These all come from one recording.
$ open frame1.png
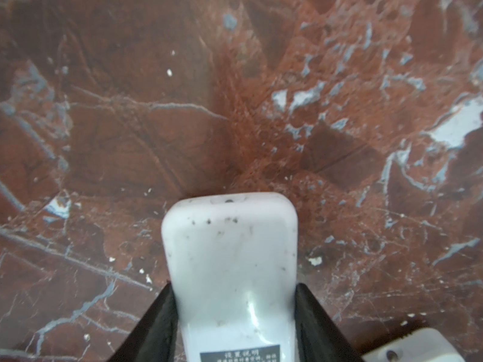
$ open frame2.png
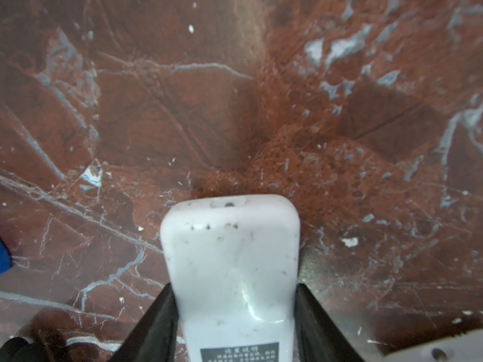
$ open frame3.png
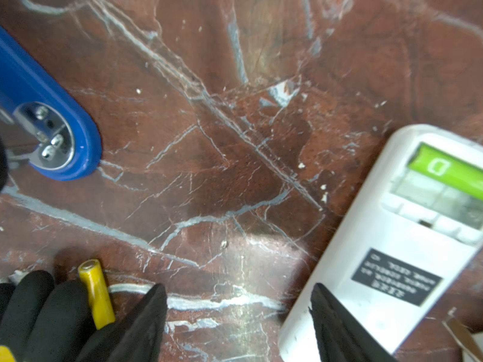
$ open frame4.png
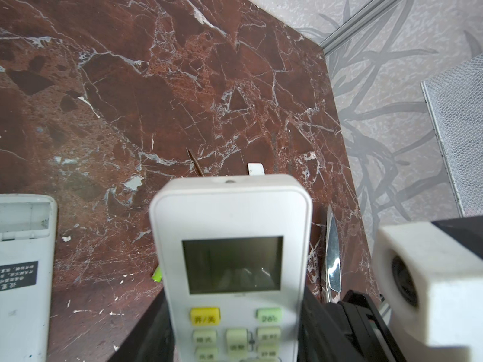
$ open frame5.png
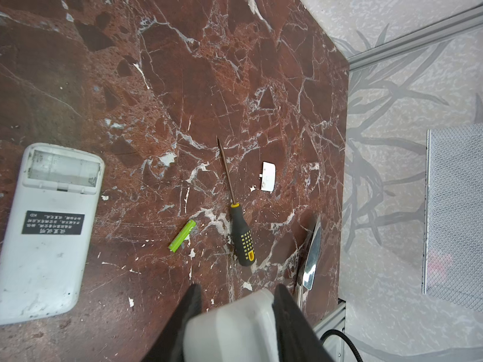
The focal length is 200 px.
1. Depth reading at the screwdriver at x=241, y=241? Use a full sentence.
From the viewpoint of this photo, the screwdriver at x=241, y=241 is 31.0 cm away.
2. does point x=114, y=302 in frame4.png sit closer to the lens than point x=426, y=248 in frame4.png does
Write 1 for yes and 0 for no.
0
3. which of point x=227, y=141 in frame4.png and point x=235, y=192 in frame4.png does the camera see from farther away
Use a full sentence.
Of point x=227, y=141 in frame4.png and point x=235, y=192 in frame4.png, the one sitting further away is point x=227, y=141 in frame4.png.
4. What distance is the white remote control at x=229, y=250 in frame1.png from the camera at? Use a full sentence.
The depth of the white remote control at x=229, y=250 in frame1.png is 7.6 cm.
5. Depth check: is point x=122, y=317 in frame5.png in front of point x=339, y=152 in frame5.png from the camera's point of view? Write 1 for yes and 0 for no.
1
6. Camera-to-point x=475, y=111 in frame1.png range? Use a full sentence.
The camera is separated from point x=475, y=111 in frame1.png by 7.9 cm.
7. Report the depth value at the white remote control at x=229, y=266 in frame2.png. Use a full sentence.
In camera coordinates, the white remote control at x=229, y=266 in frame2.png has a depth of 7.7 cm.
